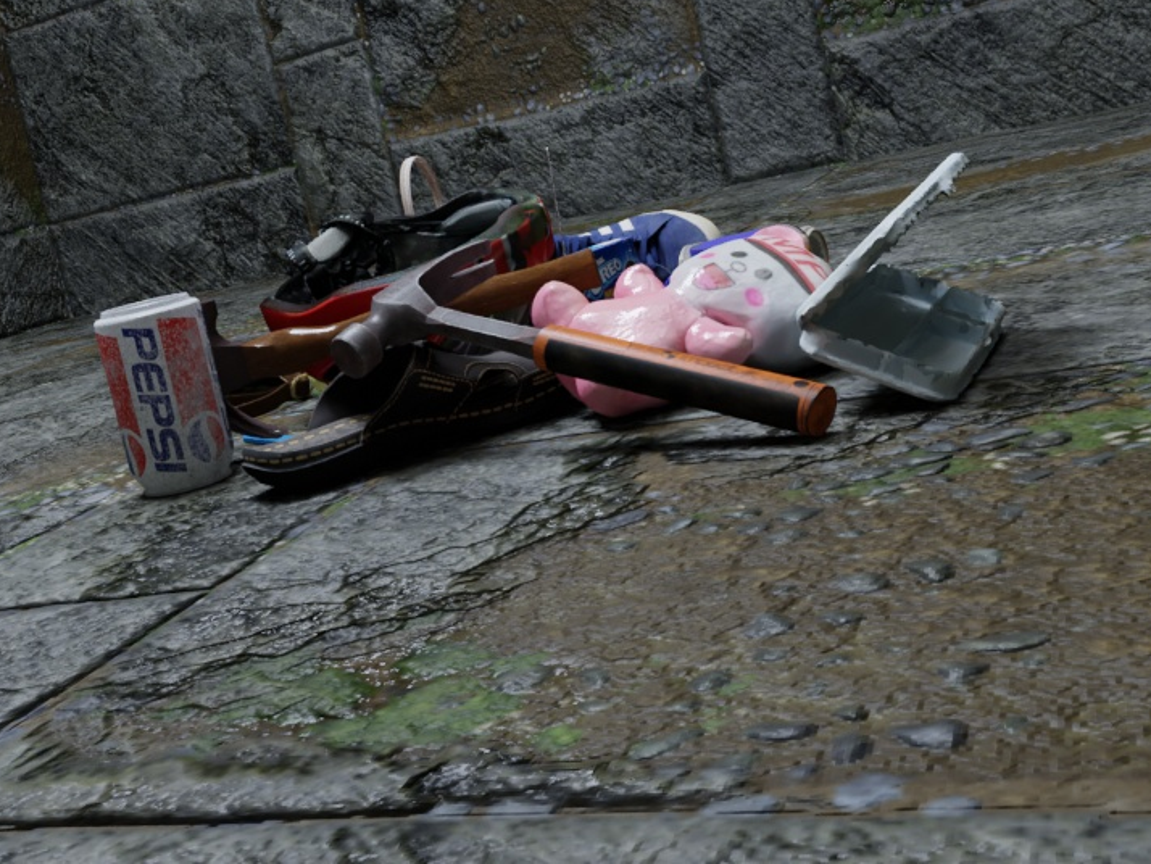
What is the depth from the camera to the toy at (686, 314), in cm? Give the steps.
Edges: (535, 325), (827, 247)
Real size parallel to the image plane ≈ 20.2 cm
Size in pixels = √((827 − 535)² + (325 − 247)²) = 302 px
Focal length ≈ 1480 px
Distance = focal length × real size / size in pixels = 1480 × 20.2 / 302 = 99.0 cm
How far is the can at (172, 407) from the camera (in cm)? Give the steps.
Edges: (141, 300), (186, 492)
Real size parallel to the image plane ≈ 14.4 cm
Size in pixels = √((186 − 141)² + (492 − 300)²) = 197 px
Distance = focal length × real size / size in pixels = 1480 × 14.4 / 197 = 108.2 cm
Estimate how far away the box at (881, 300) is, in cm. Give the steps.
Edges: (965, 154), (797, 324)
Real size parallel to the image plane ≈ 14.2 cm
Size in pixels = √((965 − 797)² + (324 − 154)²) = 239 px
Distance = focal length × real size / size in pixels = 1480 × 14.2 / 239 = 87.9 cm
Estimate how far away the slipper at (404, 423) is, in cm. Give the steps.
Edges: (243, 469), (550, 373)
Real size parallel to the image plane ≈ 22.1 cm
Size in pixels = √((550 − 243)² + (469 − 373)²) = 322 px
Distance = focal length × real size / size in pixels = 1480 × 22.1 / 322 = 101.6 cm
